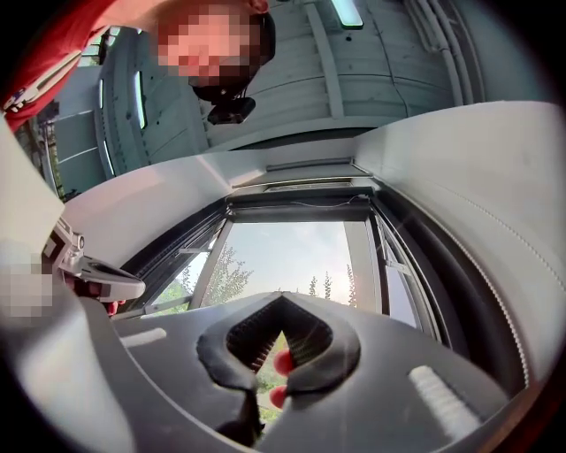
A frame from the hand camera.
the spot at column 210, row 260 depth - 0.56 meters.
estimated depth of the spot at column 193, row 193 - 0.51 meters.
further back: the spot at column 342, row 273 or the spot at column 312, row 126 - The spot at column 312, row 126.
far object the spot at column 253, row 150 vs the spot at column 201, row 115 - The spot at column 201, row 115.
viewer distance to the spot at column 250, row 287 - 0.47 meters.
estimated 3D distance, the spot at column 312, row 126 to the spot at column 210, row 260 - 1.30 meters.
